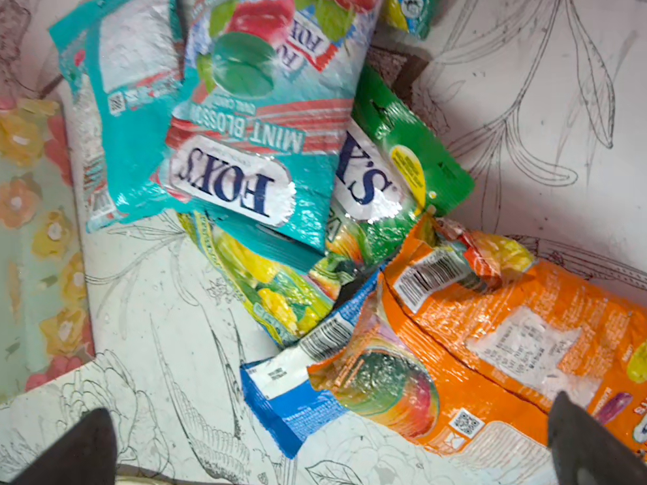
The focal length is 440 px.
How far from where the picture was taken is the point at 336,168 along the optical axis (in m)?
0.212

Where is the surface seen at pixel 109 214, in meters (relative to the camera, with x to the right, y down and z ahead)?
(-0.152, -0.021, 0.318)

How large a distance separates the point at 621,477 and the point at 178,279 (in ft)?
1.018

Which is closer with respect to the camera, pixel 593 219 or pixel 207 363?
pixel 593 219

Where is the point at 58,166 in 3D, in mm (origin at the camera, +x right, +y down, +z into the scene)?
(-218, -61, 362)

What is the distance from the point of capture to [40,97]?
15.06 inches

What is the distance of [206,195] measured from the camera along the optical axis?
9.48 inches

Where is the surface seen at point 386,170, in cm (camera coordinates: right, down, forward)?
(3.3, -3.6, 22.5)

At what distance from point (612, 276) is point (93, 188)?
337 millimetres

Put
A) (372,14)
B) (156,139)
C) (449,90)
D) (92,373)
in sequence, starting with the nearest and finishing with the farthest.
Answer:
(372,14)
(449,90)
(156,139)
(92,373)

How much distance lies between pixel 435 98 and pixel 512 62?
0.042m

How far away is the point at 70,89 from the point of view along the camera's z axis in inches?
14.40

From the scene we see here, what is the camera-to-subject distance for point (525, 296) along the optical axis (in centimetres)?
18.9

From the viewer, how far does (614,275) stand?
21.6cm

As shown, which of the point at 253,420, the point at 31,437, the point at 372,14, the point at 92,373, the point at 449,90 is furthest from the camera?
the point at 31,437

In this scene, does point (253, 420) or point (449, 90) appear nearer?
point (449, 90)

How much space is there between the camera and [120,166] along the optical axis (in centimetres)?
29.8

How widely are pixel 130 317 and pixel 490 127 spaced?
0.306 metres

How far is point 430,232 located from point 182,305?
215 mm

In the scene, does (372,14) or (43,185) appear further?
(43,185)

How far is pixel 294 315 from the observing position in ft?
0.857

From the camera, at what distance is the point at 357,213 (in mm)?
228

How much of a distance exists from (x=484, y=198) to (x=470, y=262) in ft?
0.164
